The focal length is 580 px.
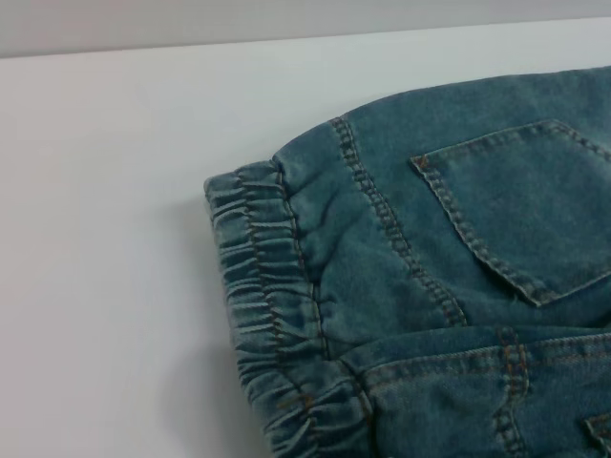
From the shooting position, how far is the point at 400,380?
0.249 meters

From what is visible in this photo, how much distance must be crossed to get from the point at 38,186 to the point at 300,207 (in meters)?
0.147

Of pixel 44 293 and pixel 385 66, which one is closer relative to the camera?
pixel 44 293

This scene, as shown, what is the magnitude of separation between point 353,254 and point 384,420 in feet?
0.286

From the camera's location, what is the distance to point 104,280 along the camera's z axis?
29.4 centimetres

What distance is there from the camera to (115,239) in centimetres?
30.9

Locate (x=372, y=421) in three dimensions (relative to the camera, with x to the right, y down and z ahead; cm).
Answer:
(3.1, 7.9, 24.5)

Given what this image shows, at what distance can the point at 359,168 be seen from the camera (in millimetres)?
330

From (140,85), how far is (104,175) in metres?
0.079

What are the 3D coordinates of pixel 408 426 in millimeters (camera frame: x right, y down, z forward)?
(45, 80, 242)

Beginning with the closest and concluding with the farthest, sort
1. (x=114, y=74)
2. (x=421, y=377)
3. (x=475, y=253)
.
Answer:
(x=421, y=377) < (x=475, y=253) < (x=114, y=74)

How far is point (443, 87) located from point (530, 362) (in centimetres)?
19.5

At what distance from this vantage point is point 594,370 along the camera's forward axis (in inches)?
10.06

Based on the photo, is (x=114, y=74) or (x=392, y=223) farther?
(x=114, y=74)

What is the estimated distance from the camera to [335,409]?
0.806ft

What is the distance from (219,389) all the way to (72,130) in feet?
0.622

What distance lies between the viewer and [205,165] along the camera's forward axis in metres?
0.342

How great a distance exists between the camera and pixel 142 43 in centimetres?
39.4

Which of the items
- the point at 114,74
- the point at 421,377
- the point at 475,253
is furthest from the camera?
the point at 114,74

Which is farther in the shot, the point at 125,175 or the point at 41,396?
the point at 125,175

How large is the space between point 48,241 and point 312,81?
0.196 m

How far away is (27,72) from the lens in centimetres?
38.2

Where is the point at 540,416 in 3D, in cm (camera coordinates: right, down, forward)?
(10.3, 7.8, 25.1)
